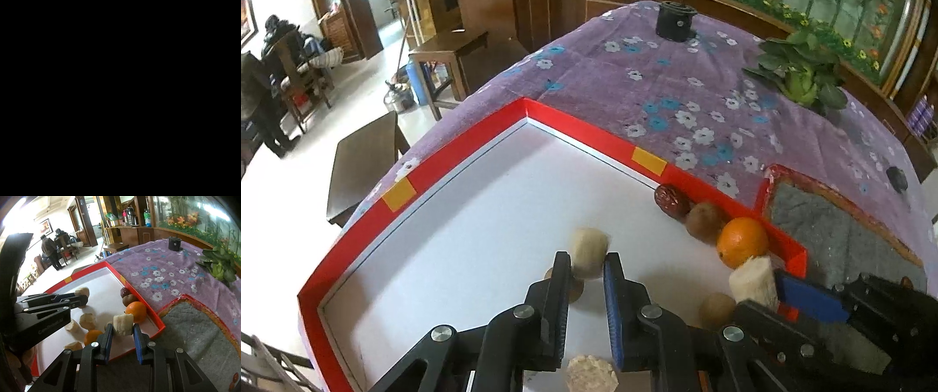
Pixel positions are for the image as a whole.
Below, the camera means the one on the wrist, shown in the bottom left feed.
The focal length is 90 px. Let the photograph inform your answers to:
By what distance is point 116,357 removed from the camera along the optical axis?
0.100m

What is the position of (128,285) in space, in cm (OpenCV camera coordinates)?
(1.5, -3.5, 18.2)

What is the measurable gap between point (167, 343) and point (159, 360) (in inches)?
3.36

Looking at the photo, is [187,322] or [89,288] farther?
[89,288]

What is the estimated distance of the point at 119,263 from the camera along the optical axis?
0.972ft

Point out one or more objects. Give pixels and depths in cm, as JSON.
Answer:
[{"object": "grey mat", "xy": [196, 331], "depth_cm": 12.0}, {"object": "ridged pale chunk", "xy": [123, 326], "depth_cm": 11.2}, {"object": "orange", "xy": [136, 311], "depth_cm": 13.4}]

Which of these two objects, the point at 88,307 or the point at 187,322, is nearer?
the point at 187,322

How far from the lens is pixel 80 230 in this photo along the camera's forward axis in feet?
9.035

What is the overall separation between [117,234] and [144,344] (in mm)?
2271

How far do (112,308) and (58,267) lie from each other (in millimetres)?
3125

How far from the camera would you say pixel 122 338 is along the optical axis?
0.457 ft

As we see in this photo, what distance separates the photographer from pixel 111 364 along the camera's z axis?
118 millimetres

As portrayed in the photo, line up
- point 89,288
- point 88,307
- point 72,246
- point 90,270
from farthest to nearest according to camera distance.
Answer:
point 72,246 → point 90,270 → point 89,288 → point 88,307

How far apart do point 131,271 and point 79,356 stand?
248mm

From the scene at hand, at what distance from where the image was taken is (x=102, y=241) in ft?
10.559

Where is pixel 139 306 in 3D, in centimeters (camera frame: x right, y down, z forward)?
(2.7, 0.5, 13.5)

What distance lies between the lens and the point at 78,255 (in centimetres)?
272.4

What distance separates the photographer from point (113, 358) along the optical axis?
0.319 feet
